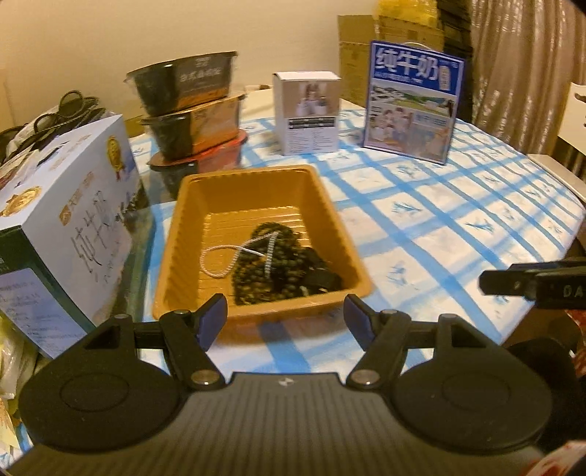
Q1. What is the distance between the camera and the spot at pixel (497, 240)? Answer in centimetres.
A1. about 36.9 cm

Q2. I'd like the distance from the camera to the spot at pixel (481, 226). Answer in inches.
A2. about 15.7 in

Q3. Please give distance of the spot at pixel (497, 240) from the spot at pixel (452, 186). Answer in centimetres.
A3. about 17.8 cm

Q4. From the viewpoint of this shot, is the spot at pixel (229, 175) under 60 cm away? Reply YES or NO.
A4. YES

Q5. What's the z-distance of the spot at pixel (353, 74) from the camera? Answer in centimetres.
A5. about 96.9 cm

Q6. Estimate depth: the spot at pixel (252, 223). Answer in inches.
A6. about 16.5 in

